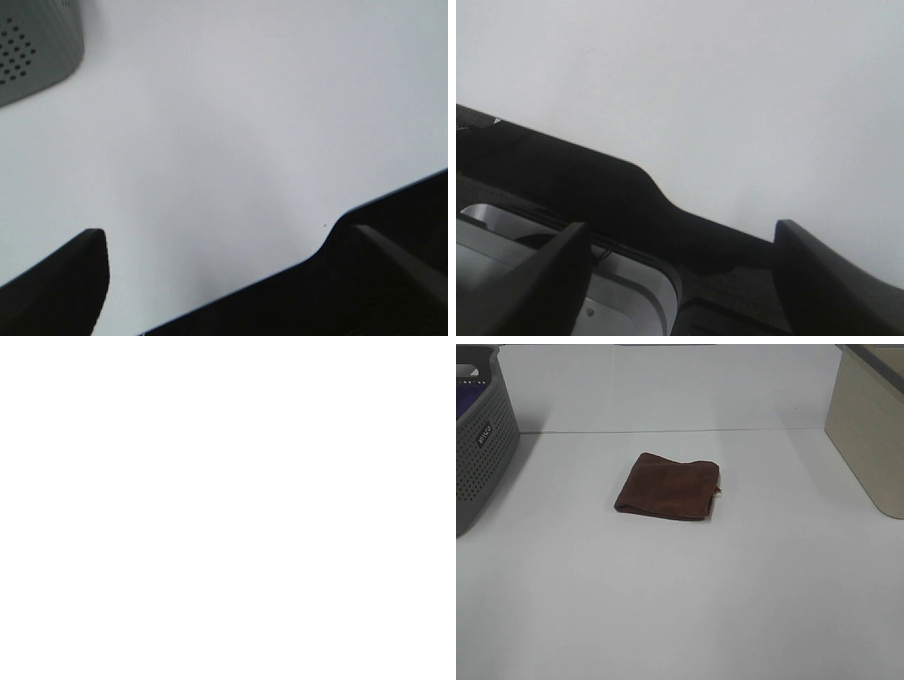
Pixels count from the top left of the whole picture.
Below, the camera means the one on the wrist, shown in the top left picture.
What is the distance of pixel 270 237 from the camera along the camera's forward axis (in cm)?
33.8

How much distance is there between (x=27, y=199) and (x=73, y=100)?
11.1 cm

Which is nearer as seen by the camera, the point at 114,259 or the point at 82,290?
the point at 82,290

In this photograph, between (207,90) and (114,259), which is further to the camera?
(207,90)

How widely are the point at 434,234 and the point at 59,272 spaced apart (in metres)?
0.34

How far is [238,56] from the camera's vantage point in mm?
410

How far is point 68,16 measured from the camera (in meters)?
0.37

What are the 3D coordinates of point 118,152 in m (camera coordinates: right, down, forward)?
(-0.106, -0.015, 0.372)

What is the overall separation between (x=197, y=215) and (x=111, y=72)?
0.19 meters

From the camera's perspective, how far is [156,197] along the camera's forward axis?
35.4 cm

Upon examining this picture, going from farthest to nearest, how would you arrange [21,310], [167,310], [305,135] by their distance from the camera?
[305,135] → [167,310] → [21,310]

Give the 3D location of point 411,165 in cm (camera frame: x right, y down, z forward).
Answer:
(18.0, -0.2, 35.9)

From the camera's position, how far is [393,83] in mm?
392

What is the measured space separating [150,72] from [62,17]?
0.10 meters

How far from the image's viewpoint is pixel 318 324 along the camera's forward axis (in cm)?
30.9

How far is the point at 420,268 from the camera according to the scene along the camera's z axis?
91mm

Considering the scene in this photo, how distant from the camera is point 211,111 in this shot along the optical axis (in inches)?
15.18
